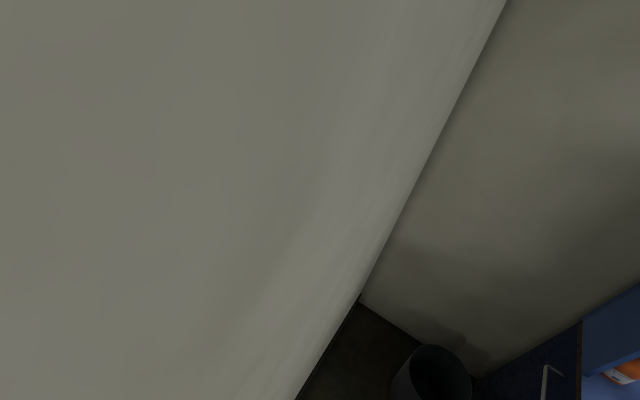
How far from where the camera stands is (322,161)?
23.6 centimetres

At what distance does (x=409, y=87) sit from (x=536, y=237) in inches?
40.09

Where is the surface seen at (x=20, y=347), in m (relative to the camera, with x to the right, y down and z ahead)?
(-0.087, 0.043, 0.094)

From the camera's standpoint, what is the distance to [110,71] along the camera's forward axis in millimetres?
78

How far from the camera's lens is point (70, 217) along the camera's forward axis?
0.287 feet

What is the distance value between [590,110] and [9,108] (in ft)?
3.624

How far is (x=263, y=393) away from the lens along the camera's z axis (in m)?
0.553

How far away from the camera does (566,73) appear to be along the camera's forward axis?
82.2 cm

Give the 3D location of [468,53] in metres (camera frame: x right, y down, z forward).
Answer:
(0.306, -0.302, 0.669)

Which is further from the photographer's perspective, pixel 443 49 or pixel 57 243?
pixel 443 49

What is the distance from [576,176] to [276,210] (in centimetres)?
106.6

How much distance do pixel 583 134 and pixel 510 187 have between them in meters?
0.247

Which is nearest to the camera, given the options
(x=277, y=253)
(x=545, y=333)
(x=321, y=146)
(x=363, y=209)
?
(x=321, y=146)

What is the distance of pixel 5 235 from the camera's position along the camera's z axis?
76 millimetres

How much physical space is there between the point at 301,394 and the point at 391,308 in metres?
0.635

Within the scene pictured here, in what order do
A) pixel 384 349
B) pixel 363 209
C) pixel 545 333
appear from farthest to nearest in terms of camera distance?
1. pixel 384 349
2. pixel 545 333
3. pixel 363 209

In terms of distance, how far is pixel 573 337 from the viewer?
1.160 meters

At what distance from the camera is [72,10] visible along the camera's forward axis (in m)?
0.066

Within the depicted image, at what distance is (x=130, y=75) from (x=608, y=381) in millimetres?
1471

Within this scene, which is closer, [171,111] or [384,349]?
[171,111]

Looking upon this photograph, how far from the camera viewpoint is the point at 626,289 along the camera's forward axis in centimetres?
104.2

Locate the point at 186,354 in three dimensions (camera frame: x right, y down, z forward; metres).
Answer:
(-0.081, 0.094, 0.198)

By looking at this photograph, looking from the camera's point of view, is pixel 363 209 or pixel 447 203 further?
pixel 447 203
